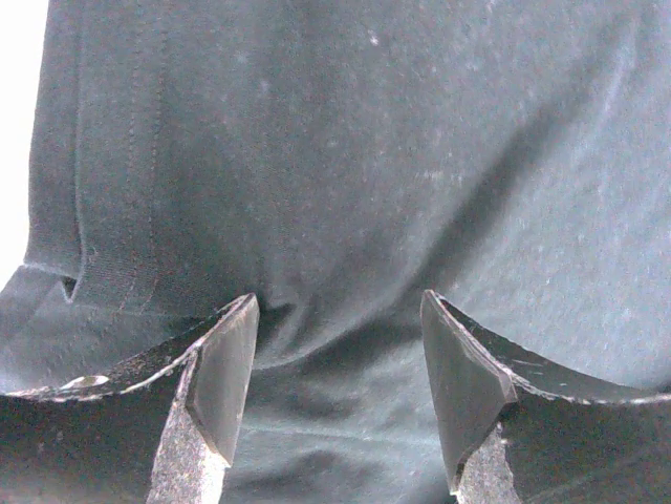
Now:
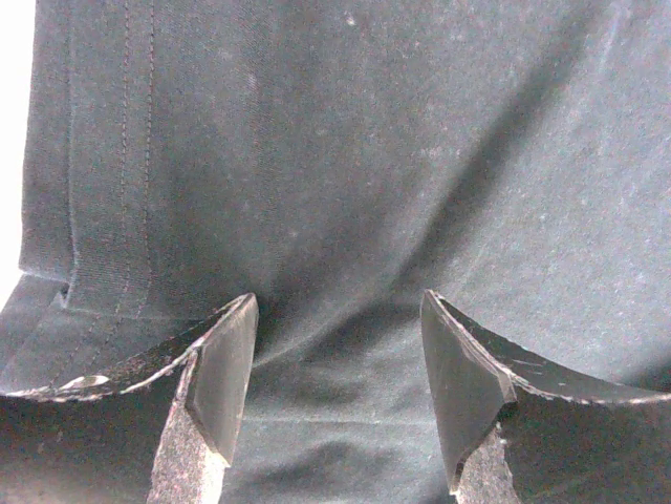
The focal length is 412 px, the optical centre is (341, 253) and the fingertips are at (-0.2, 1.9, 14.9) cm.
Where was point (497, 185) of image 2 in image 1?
[500, 214]
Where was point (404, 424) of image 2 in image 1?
[392, 441]
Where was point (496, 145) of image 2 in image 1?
[501, 175]
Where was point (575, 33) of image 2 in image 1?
[582, 76]
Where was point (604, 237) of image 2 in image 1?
[596, 272]
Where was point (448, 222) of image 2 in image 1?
[451, 246]
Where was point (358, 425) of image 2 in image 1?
[347, 439]
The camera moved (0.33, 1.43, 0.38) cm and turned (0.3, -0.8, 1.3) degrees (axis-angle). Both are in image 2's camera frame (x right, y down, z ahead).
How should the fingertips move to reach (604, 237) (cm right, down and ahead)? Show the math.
In image 1: (596, 272)
Lens distortion: small
Corrected for the turn = (596, 272) rotated by (-0.3, 0.8, -1.3) degrees = (604, 268)
Parallax in y = 268 - 237 = 31 px
Pixels from centre = 268 - 253 = 15 px
Depth = (focal length · move down - pixels from centre · move ahead) / parallax = (412 · 1.43 - 15 · 0.38) / 31 = (589.16 - 5.7) / 31 = 583.46 / 31 = 18.8 cm
Right of the camera ≈ 12.2 cm
Down from the camera ≈ -0.7 cm
From the fingertips = (right, down, depth) - fingertips = (12.2, -0.7, 18.8) - (-0.2, 1.9, 14.9) = (12.4, -2.6, 3.9) cm
Would the fingertips close on that exact spot? no
